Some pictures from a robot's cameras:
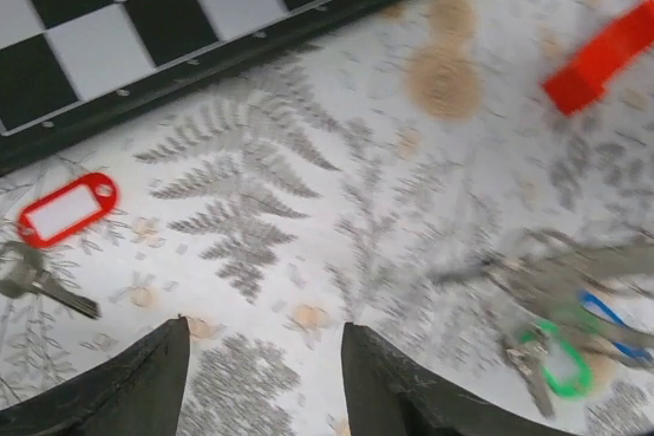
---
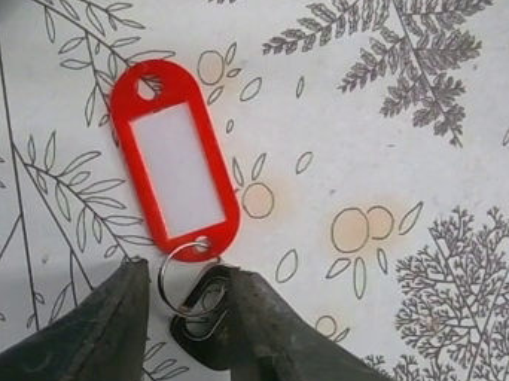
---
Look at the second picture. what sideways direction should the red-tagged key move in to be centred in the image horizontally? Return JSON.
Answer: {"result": "right"}
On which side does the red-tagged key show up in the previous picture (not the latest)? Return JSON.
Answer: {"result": "left"}
